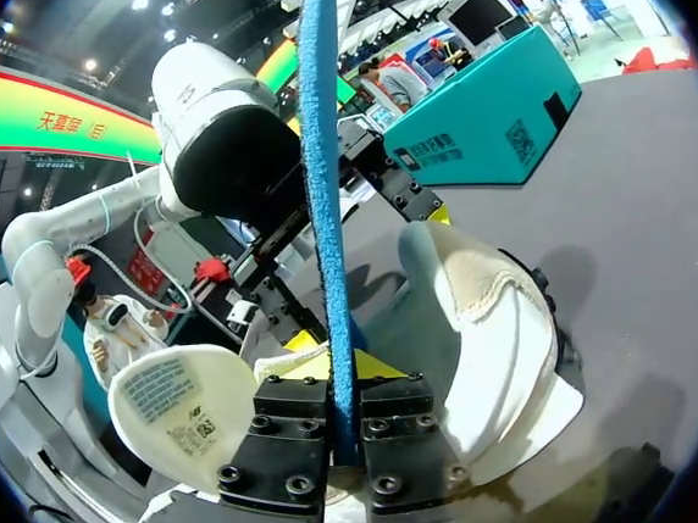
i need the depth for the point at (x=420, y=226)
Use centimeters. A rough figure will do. about 10 cm
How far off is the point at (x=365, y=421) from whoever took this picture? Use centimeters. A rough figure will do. about 7 cm
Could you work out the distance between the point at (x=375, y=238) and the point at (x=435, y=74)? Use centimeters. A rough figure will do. about 811 cm
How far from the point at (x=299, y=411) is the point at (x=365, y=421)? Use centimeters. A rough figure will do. about 2 cm
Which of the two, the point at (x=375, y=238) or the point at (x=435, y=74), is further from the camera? the point at (x=435, y=74)
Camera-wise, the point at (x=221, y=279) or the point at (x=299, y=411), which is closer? the point at (x=299, y=411)
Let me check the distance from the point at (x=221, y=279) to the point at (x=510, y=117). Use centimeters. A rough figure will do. about 237 cm
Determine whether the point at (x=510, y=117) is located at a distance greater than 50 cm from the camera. no
